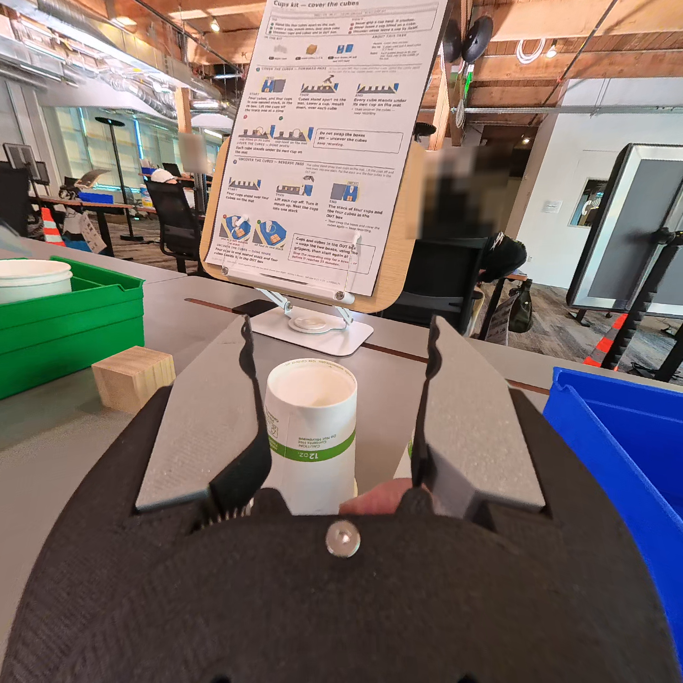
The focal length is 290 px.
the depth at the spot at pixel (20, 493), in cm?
21.5 centimetres
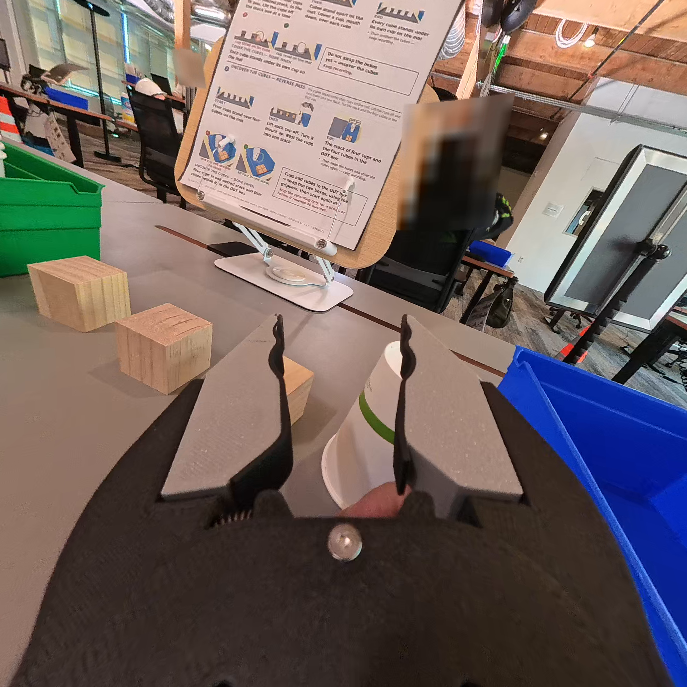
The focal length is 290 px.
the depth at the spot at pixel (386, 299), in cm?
61.0 centimetres
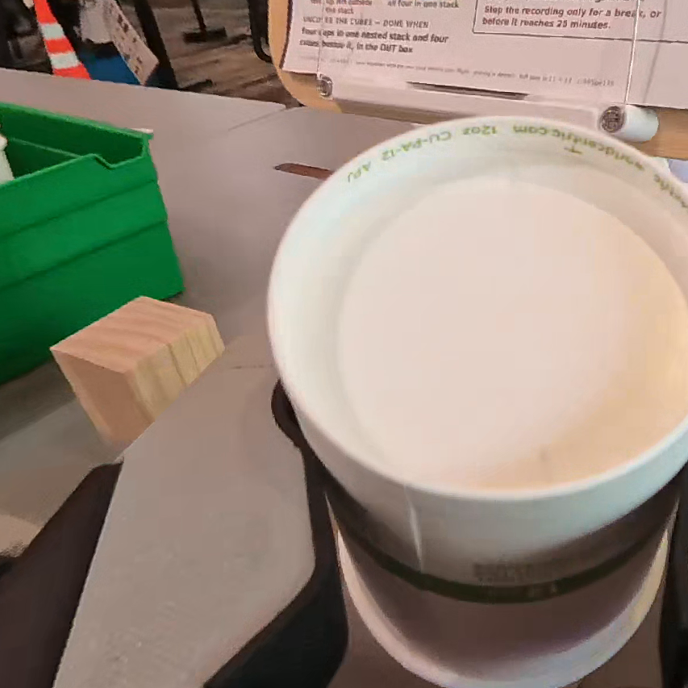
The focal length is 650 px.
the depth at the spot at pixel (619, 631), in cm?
11.0 centimetres
